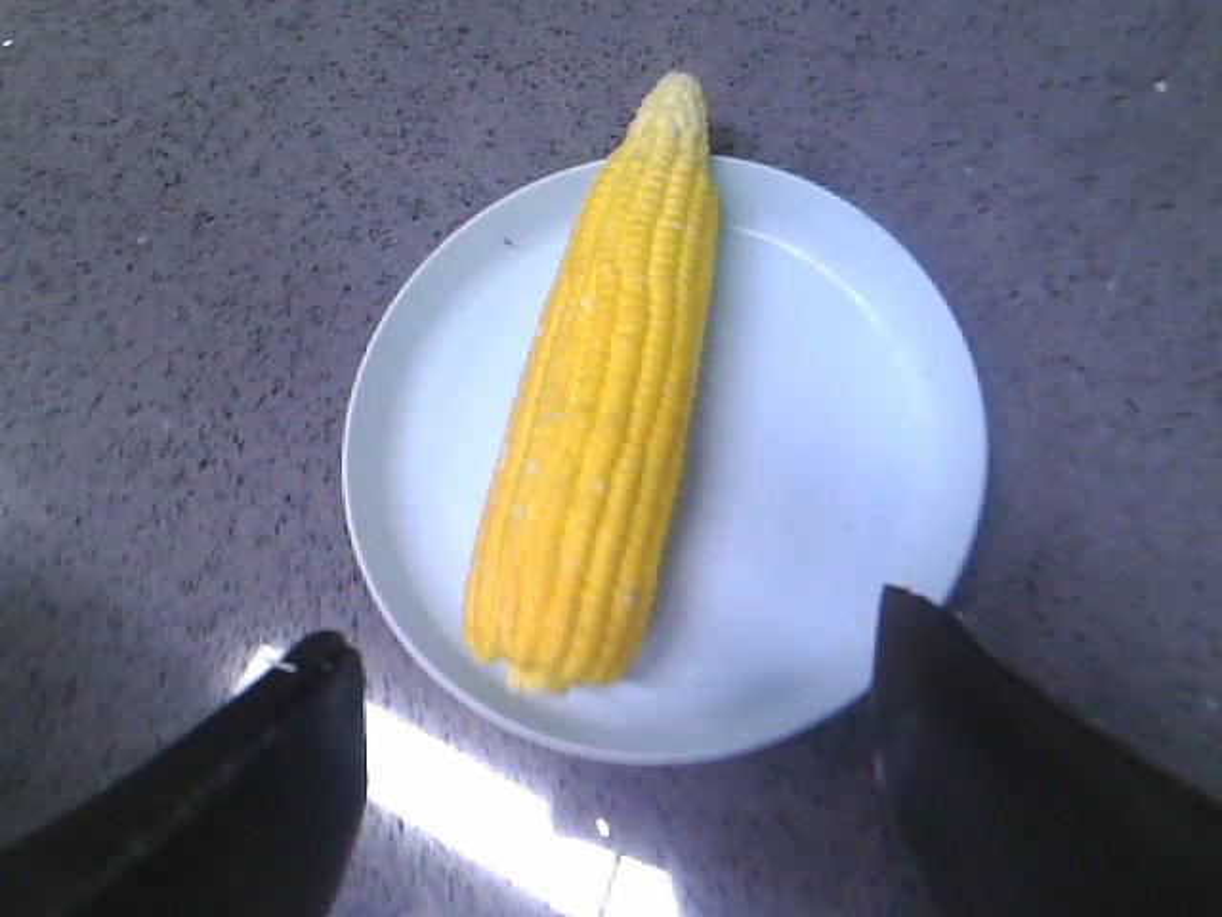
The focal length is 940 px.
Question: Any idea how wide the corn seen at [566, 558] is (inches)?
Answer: 1.8 inches

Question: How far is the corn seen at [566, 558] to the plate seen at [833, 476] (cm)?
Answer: 9.2 centimeters

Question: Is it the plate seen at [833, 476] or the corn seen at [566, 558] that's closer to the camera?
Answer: The corn

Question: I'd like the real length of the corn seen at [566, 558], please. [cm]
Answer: 18.2 centimeters

